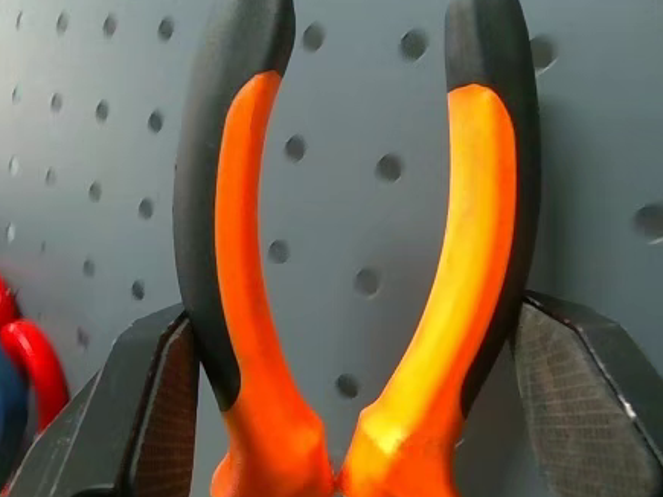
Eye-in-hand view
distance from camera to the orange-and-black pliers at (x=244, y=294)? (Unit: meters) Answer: 0.083 meters
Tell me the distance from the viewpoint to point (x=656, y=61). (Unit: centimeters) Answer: 10.4 centimeters
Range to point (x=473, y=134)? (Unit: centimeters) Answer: 8.7 centimeters
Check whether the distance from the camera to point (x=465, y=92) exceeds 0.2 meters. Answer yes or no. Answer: No
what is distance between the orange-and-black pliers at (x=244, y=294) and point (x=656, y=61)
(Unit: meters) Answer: 0.079 meters
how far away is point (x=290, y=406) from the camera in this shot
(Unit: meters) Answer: 0.087 meters
